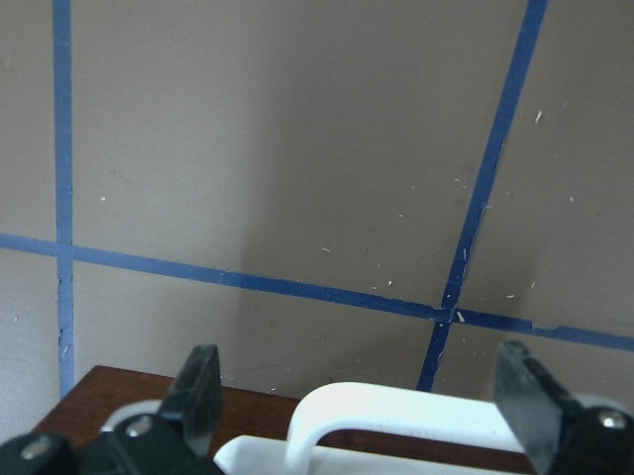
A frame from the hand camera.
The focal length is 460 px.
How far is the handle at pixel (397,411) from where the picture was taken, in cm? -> Approx. 19.7cm.
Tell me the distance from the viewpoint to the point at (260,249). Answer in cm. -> Approx. 27.7cm.
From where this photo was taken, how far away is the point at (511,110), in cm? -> Approx. 24.6cm.
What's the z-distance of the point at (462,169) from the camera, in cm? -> Approx. 25.7cm.
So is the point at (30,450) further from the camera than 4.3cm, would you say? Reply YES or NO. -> YES.
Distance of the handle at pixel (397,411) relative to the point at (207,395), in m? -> Approx. 0.098m.
